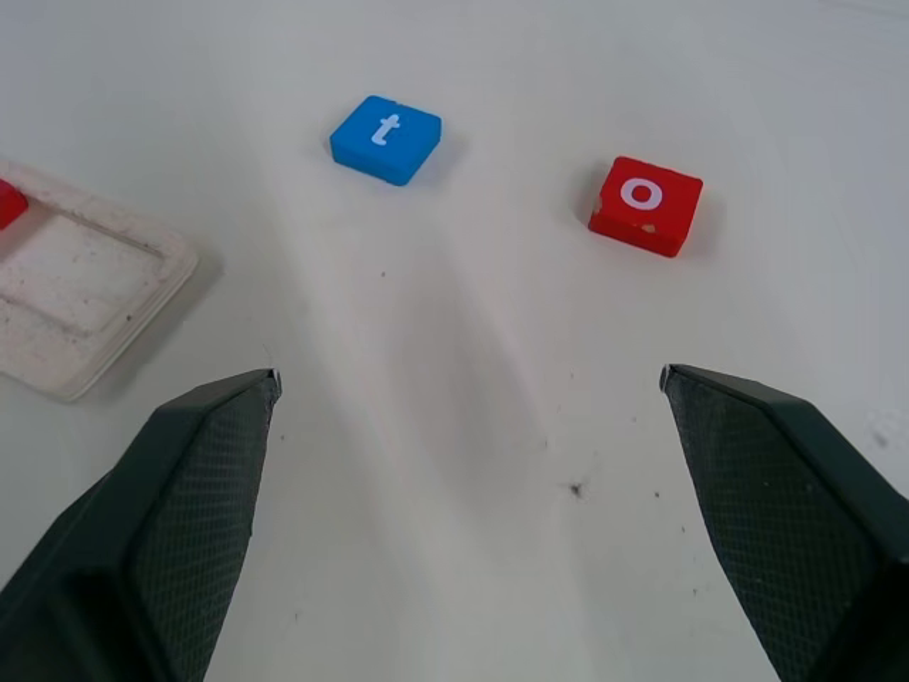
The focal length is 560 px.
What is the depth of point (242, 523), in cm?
8.5
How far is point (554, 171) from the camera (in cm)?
21.2
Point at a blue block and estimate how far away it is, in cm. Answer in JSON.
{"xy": [387, 138], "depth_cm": 20.7}
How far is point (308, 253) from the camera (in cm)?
19.0
